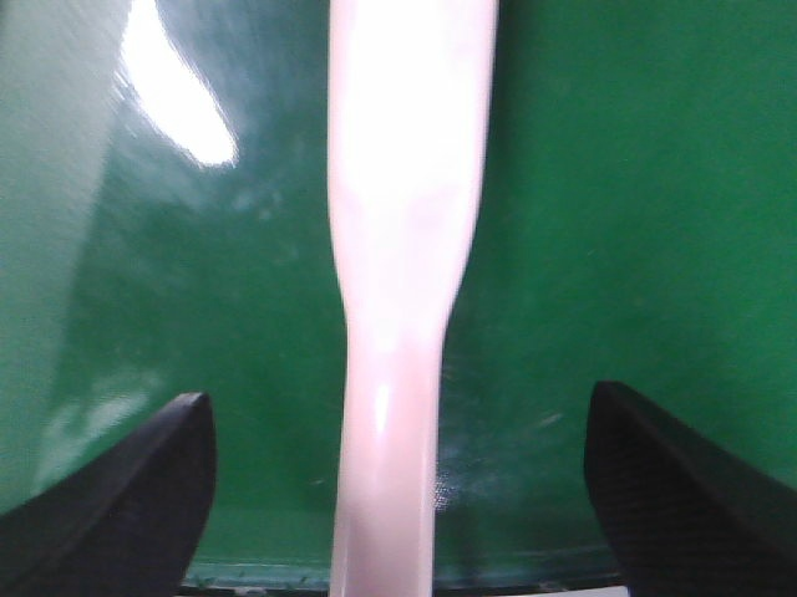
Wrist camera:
tool tip to the narrow pale beige-pink plastic broom - 3.4 inches.
